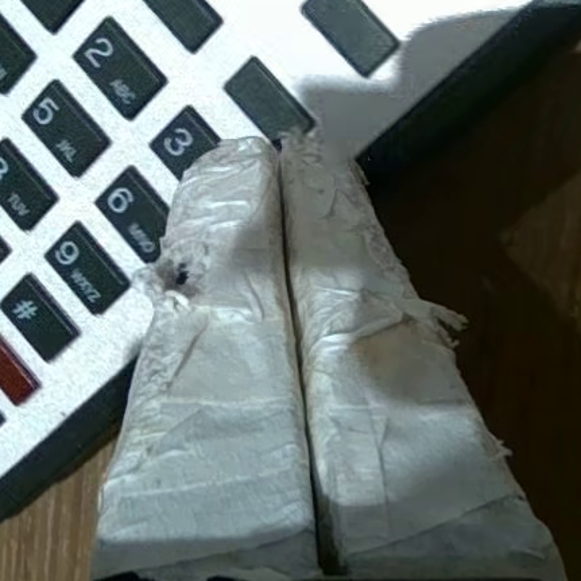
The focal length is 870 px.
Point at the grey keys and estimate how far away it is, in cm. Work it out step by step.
Position in the image: (34, 121)
Opposite edges: (37, 98), (94, 161)
Apparent span = sqrt((94 - 37)^2 + (161 - 98)^2) = 85 px
Real span ≈ 1.5 cm
Depth = focal length * real span / apparent span = 870 * 1.5 / 85 = 15.4 cm
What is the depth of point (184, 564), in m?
0.065
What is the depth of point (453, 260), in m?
0.172
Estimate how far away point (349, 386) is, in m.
0.076
